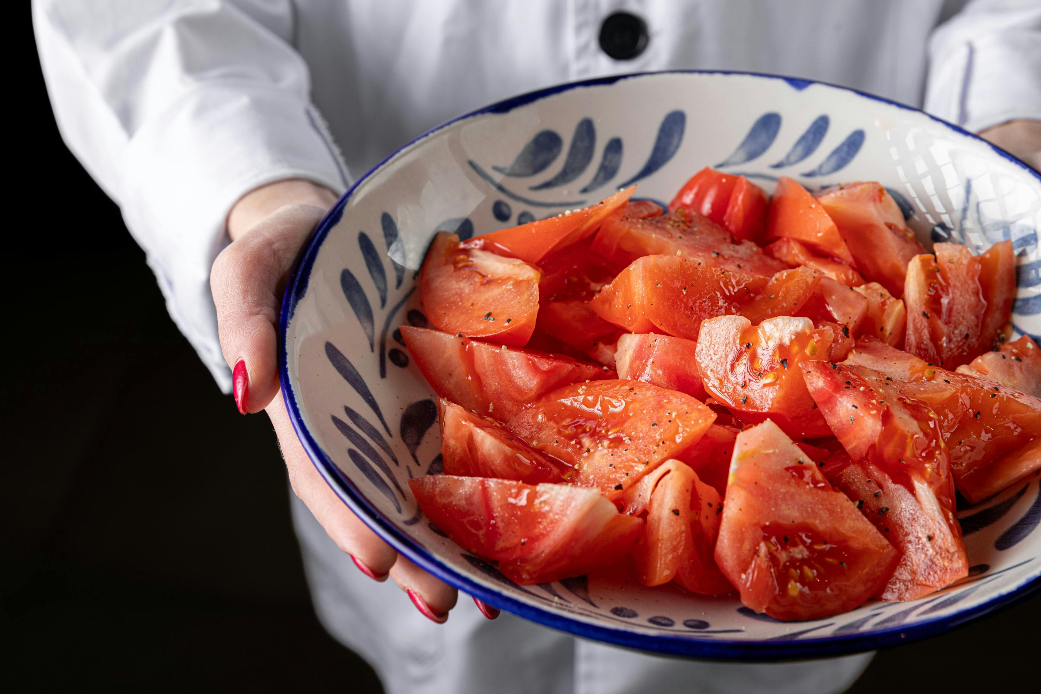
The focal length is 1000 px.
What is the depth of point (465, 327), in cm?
36.3
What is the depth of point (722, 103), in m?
0.426
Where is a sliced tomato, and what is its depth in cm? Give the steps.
Location: (527, 524)
Endpoints: (416, 500), (631, 545)
Span in the image = sqrt((631 - 416)^2 + (545 - 500)^2) = 220 px
Real span ≈ 6.5 cm
Distance from the camera = focal length * real span / span in the image = 1000 * 6.5 / 220 = 29.5 cm
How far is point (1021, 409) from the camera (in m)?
0.315
